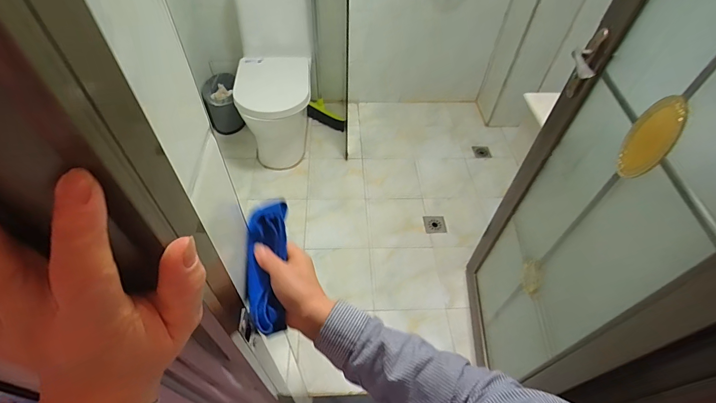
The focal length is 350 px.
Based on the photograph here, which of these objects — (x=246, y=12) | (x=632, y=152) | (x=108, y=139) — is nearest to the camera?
(x=108, y=139)

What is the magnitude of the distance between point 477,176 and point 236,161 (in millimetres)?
1294

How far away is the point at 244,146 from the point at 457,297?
1389 millimetres

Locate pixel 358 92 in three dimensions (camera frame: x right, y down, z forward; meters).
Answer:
(0.002, -0.721, 2.300)

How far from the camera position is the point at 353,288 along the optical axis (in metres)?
1.559

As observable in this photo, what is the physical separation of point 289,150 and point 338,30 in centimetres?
72.2

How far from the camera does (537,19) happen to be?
1.673 metres

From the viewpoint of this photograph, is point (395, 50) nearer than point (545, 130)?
No

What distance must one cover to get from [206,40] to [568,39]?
6.036 feet

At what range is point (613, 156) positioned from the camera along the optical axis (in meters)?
0.677

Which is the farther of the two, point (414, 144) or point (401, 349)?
point (414, 144)

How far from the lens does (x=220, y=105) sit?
1868 mm

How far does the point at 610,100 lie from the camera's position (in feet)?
2.190

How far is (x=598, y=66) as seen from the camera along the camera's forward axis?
0.737 metres

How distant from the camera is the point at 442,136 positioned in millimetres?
2151

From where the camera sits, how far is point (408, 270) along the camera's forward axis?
144.1 centimetres

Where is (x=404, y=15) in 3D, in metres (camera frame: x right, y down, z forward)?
(0.253, -1.011, 1.891)

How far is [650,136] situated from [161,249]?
716mm

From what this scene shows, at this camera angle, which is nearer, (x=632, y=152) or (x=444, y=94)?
(x=632, y=152)

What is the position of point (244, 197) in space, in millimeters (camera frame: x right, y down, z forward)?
(-554, -18, 1704)

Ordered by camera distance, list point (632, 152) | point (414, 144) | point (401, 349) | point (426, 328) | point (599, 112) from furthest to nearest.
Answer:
point (414, 144)
point (426, 328)
point (599, 112)
point (632, 152)
point (401, 349)

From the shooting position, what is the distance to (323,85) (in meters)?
2.243

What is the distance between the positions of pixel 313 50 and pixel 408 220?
3.265 feet
